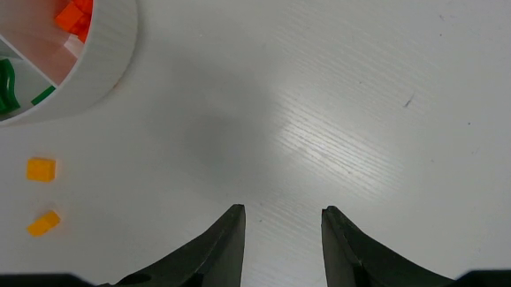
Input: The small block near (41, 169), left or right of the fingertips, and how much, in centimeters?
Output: For the small block near (41, 169): 18.8 cm left.
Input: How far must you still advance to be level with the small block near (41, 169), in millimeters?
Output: I'd say 91 mm.
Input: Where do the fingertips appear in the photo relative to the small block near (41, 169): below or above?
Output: In the photo, the fingertips are below the small block near (41, 169).
